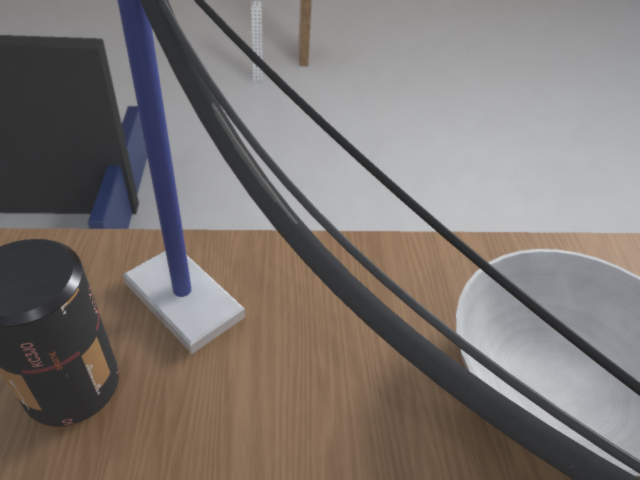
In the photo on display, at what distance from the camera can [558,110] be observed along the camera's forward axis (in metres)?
2.516

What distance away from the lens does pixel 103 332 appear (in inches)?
14.62

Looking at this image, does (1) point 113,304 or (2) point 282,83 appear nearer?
(2) point 282,83

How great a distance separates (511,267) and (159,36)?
0.317m

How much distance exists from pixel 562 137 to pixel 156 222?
1.687 m

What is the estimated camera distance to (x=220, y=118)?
0.282 metres

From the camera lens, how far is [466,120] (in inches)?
94.82

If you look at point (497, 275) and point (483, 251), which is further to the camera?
point (483, 251)

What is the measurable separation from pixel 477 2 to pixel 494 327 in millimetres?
3334

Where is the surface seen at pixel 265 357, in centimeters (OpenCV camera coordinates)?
(-4.2, 9.1, 43.3)

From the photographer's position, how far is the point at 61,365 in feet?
1.107

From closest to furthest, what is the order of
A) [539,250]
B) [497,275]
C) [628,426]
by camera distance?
[497,275] < [628,426] < [539,250]

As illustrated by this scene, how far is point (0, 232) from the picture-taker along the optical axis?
50.8 centimetres

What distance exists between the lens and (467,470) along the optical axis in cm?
38.1

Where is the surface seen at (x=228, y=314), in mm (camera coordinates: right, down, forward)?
(-72, 59, 442)

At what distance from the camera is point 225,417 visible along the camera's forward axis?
1.301 feet

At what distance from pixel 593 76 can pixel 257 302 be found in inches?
111.13
